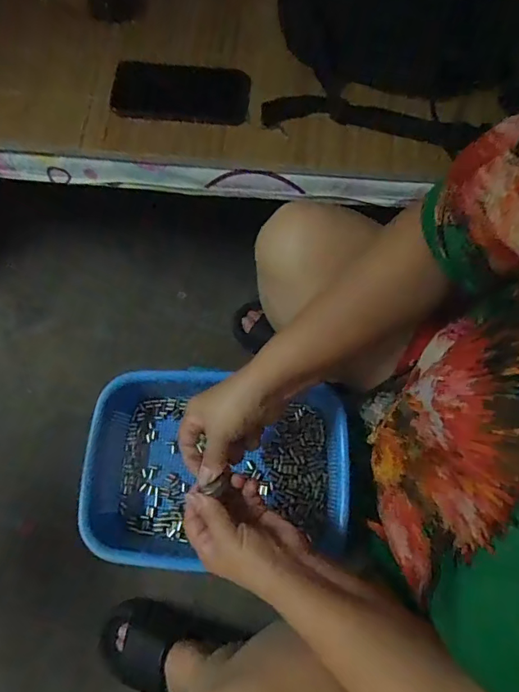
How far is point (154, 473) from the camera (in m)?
0.491
